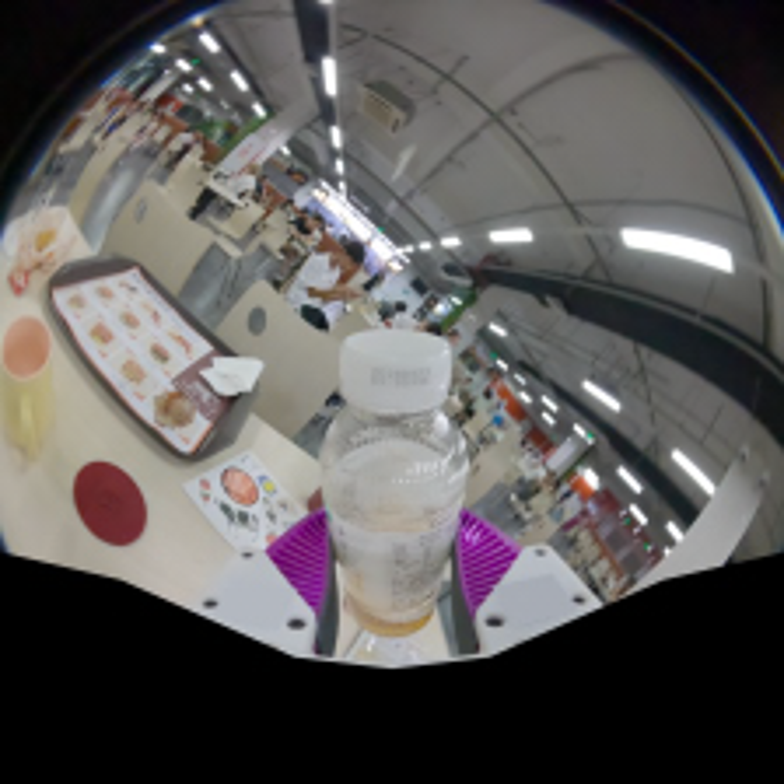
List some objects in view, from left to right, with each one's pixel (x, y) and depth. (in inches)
- white crumpled tissue: [229, 376], 17.9 in
- beige chair: [299, 376], 30.5 in

